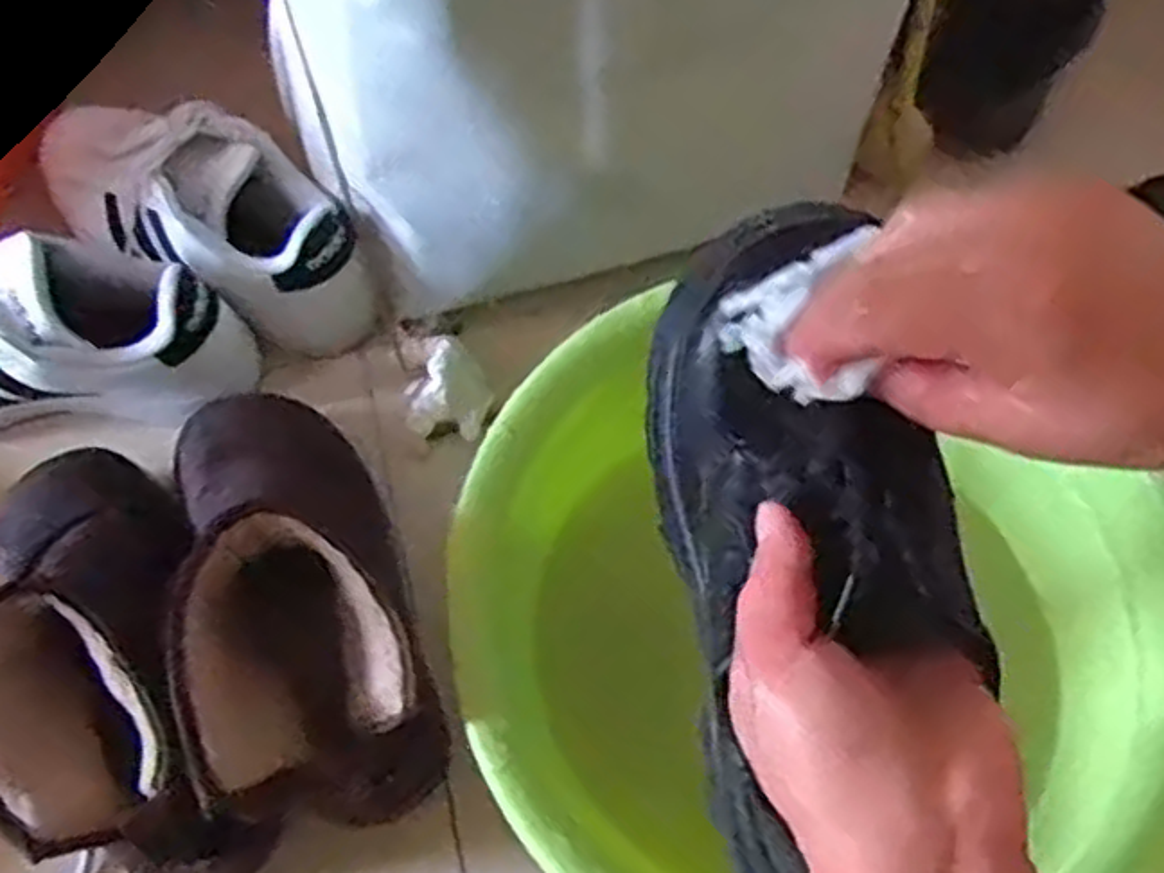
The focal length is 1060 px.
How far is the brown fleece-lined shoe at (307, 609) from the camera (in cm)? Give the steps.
Opposite edges: (231, 396), (345, 825)
Real size across the line of sight: about 23.4 cm
Size in the image = sqrt((345 - 231)^2 + (825 - 396)^2) = 444 px
Depth = focal length * real size / size in the image = 1060 * 23.4 / 444 = 55.9 cm
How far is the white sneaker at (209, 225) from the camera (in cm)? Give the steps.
Opposite edges: (44, 133), (379, 315)
Real size across the line of sight: about 25.4 cm
Size in the image = sqrt((379 - 44)^2 + (315 - 133)^2) = 381 px
Depth = focal length * real size / size in the image = 1060 * 25.4 / 381 = 70.7 cm
